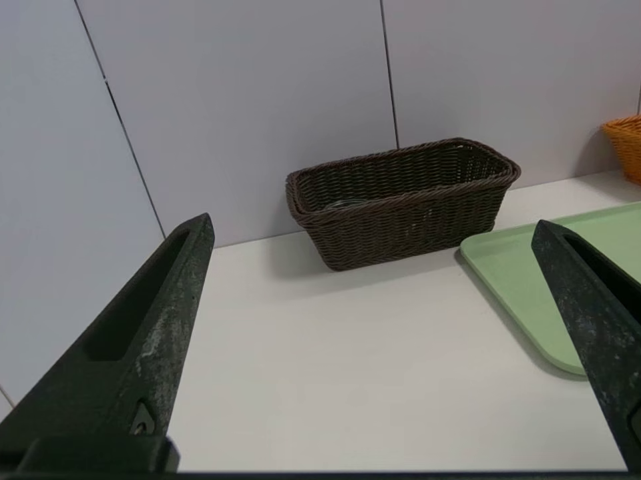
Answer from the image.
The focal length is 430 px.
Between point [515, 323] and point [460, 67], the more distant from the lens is point [460, 67].
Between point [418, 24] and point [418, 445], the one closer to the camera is point [418, 445].
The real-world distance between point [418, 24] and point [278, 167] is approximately 0.294 metres.
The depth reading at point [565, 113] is 0.671 metres.
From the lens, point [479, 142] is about 0.684 metres away.
